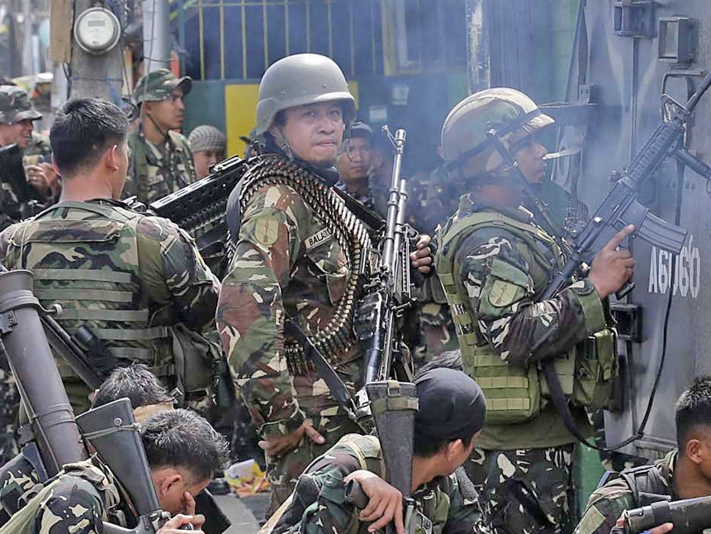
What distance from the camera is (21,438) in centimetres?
735

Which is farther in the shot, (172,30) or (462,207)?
(172,30)

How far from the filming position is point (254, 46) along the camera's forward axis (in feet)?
57.5

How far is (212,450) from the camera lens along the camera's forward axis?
5.36 metres

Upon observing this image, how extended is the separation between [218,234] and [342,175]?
0.58 metres

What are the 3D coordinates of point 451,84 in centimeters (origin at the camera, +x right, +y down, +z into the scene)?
(71, -134, 1665)

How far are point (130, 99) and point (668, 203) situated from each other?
653cm

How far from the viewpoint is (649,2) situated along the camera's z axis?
6413 mm

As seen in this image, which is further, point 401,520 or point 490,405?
point 490,405

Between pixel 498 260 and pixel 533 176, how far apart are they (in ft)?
1.72

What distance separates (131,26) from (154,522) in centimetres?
839

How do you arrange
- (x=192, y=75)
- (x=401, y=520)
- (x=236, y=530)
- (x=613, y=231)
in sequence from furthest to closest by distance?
(x=192, y=75)
(x=236, y=530)
(x=613, y=231)
(x=401, y=520)

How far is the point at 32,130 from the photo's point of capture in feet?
35.9

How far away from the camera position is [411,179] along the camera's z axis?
8.44m

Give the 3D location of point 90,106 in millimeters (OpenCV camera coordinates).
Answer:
(-736, -446, 6311)

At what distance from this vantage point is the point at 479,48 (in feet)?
30.1

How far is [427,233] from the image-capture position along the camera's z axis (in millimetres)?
7948

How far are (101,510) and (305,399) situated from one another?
132cm

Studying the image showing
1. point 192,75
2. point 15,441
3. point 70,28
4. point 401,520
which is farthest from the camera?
point 192,75

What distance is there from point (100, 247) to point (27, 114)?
15.6ft

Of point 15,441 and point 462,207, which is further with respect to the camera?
point 15,441

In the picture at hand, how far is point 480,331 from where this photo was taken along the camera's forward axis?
629 cm

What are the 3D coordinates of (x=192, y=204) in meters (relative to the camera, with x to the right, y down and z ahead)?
(-0.55, -0.21, 7.65)
